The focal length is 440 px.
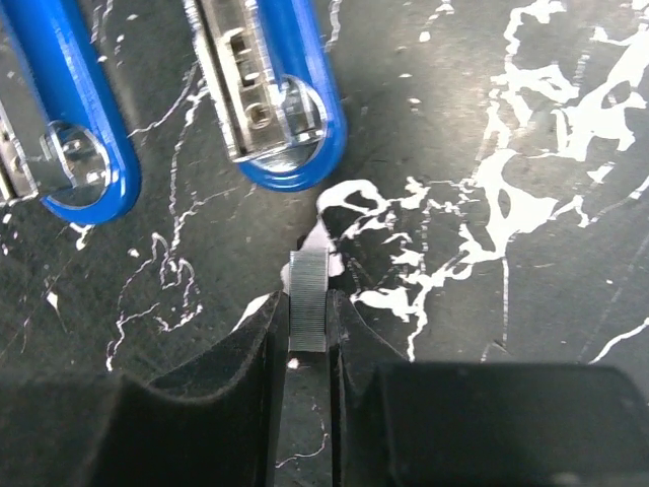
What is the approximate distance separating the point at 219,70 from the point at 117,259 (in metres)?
0.088

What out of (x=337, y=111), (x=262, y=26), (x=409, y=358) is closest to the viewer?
(x=262, y=26)

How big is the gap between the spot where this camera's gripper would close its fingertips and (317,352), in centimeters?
2.7

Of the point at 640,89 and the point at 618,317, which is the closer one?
the point at 640,89

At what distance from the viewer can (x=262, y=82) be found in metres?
0.110

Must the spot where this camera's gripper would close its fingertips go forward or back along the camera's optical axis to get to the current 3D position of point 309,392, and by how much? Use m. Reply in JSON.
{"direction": "forward", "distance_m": 0.021}

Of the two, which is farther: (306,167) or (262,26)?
(306,167)

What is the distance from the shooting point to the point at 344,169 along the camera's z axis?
143 millimetres

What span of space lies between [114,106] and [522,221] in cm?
13.8

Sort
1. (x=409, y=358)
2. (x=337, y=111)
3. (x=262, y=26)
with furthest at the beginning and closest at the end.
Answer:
(x=409, y=358)
(x=337, y=111)
(x=262, y=26)

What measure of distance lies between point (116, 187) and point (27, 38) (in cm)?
5.0

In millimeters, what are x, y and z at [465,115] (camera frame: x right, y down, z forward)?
(43, -39, 133)

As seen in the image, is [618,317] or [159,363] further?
[159,363]

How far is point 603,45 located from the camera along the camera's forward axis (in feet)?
0.401

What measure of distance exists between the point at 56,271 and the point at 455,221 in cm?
14.9

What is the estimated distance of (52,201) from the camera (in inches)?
5.86

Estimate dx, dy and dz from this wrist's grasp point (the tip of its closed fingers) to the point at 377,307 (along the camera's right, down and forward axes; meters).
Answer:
(0.025, 0.004, 0.007)

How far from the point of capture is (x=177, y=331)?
170mm

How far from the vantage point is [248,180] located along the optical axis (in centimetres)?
14.8

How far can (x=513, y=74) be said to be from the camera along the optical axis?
0.128 meters

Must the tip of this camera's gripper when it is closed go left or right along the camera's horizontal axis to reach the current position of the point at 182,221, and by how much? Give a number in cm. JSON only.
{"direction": "left", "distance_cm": 4.4}

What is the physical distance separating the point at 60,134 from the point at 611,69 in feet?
0.542

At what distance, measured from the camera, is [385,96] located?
0.440 ft

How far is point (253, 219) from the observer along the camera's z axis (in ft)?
0.498

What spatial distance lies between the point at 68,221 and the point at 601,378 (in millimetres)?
166

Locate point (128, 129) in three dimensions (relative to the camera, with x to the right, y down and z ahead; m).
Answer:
(-0.066, -0.038, 0.148)

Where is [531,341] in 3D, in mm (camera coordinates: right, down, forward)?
(73, 34, 152)
